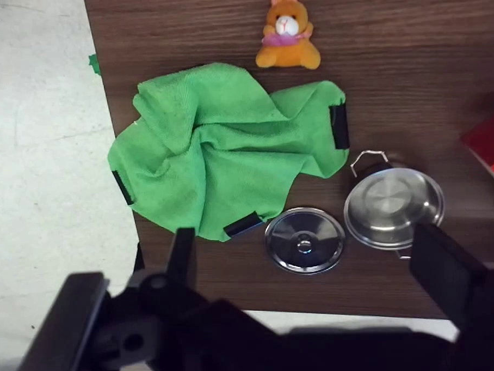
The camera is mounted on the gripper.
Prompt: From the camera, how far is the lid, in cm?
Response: 48.2 centimeters.

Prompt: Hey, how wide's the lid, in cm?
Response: 9.6 centimeters.

